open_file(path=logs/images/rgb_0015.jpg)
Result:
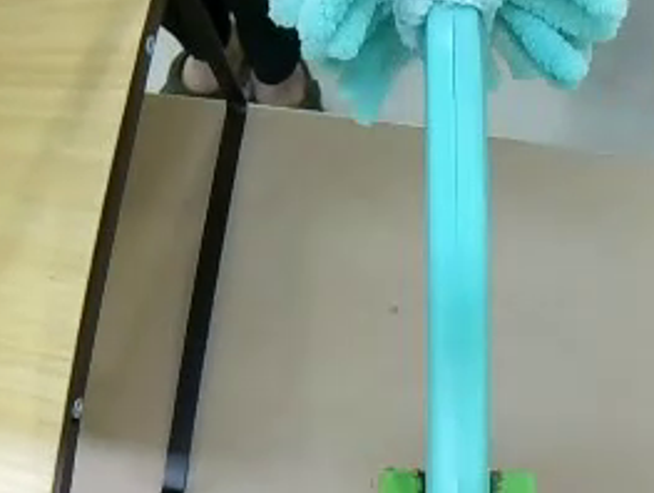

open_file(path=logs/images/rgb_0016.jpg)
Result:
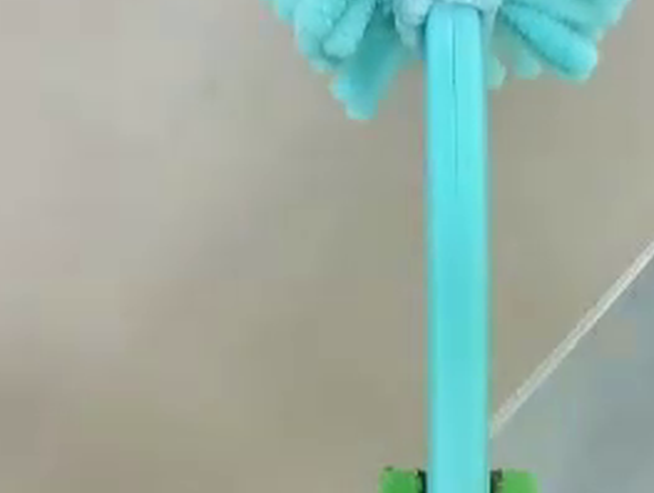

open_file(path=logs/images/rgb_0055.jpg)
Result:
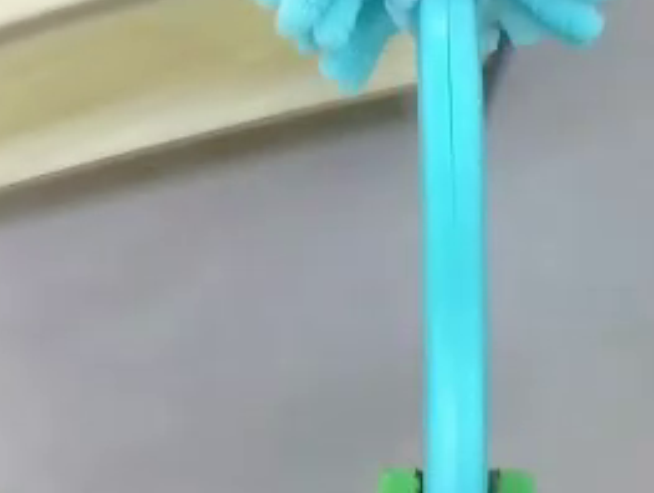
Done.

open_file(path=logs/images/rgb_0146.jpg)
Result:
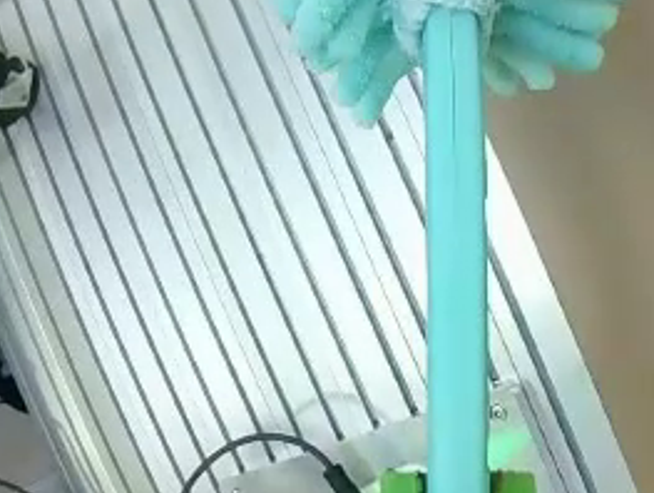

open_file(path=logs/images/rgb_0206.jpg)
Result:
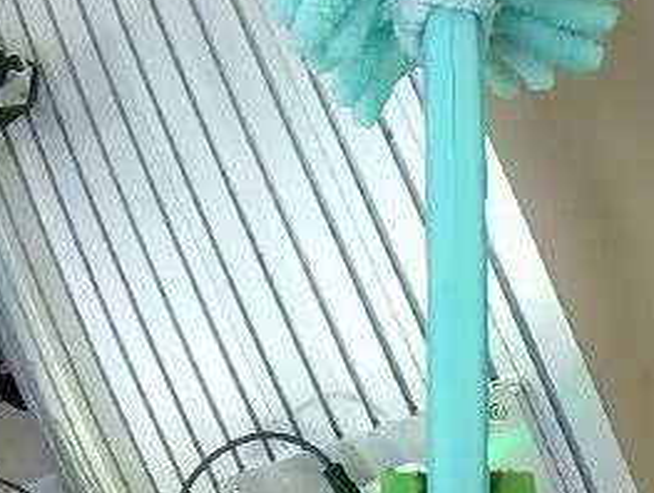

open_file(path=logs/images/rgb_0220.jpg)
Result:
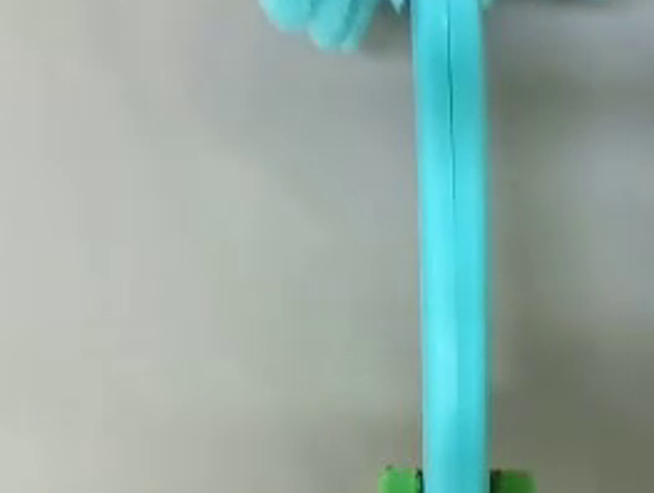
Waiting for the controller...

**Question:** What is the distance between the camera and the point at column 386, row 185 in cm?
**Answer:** 20.9 centimeters

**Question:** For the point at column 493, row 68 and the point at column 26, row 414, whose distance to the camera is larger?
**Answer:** The point at column 26, row 414

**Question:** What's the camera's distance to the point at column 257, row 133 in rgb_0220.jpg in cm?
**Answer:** 21.8 centimeters

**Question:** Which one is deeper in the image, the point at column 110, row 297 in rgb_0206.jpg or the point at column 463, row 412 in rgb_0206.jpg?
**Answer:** The point at column 110, row 297 in rgb_0206.jpg

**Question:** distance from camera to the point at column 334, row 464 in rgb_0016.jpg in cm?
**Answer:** 46.1 centimeters

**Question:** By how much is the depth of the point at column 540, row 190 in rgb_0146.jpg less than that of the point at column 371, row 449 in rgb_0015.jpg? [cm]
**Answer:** 7.3 centimeters

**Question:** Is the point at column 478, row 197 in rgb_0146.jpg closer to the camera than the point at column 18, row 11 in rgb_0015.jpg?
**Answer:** Yes

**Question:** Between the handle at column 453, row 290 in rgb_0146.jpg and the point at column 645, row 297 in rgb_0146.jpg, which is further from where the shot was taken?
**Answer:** The point at column 645, row 297 in rgb_0146.jpg

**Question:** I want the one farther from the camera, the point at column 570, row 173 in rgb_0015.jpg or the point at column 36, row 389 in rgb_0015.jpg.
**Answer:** The point at column 570, row 173 in rgb_0015.jpg

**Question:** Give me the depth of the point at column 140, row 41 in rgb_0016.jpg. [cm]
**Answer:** 42.0 centimeters

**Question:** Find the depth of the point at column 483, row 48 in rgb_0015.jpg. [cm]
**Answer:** 13.9 centimeters

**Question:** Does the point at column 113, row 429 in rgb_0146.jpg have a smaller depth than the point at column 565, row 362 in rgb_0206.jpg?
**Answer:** No

